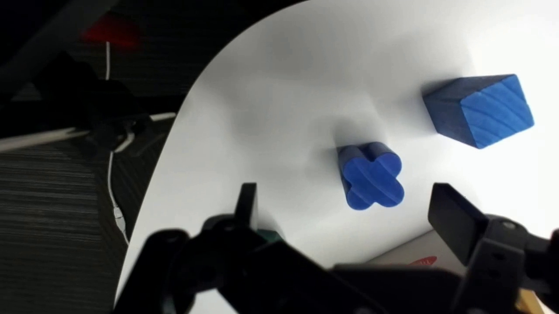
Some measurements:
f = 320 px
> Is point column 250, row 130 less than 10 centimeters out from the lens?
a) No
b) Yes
a
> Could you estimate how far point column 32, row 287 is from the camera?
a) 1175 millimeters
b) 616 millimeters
a
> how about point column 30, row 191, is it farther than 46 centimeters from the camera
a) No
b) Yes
b
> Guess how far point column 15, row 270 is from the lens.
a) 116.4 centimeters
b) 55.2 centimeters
a
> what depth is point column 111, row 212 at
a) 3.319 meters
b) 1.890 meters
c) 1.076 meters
c
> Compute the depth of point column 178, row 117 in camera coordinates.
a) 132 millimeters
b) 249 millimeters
b
